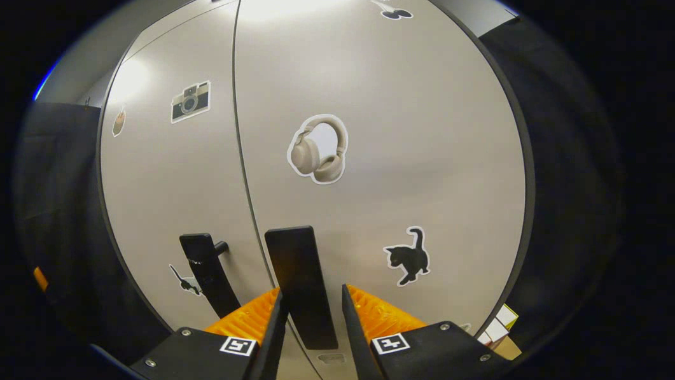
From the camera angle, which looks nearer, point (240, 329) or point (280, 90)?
point (240, 329)

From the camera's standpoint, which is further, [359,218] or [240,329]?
[359,218]

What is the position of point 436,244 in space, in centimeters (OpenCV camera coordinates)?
(8.6, 5.1, 15.4)

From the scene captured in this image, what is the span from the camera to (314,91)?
14.5cm

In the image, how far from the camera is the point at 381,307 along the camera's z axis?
0.308 feet

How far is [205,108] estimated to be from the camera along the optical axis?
0.144m

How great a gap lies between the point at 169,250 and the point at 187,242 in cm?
9.9

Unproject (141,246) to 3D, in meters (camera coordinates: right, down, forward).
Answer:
(-0.249, 0.083, 0.161)

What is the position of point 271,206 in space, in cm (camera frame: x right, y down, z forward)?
(-5.1, 1.5, 15.2)

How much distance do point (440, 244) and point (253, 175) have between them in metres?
0.168

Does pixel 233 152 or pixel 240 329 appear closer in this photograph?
pixel 240 329

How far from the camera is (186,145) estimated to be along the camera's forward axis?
0.482ft

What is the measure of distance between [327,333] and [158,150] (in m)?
0.253

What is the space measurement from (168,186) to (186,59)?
171mm

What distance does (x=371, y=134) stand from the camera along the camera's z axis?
14.7cm

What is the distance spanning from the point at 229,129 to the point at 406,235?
175 millimetres

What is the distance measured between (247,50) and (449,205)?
246mm

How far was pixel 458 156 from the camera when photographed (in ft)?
0.486

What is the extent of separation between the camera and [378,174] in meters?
0.149

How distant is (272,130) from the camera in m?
0.147

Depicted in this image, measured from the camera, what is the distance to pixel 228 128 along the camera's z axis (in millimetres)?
146
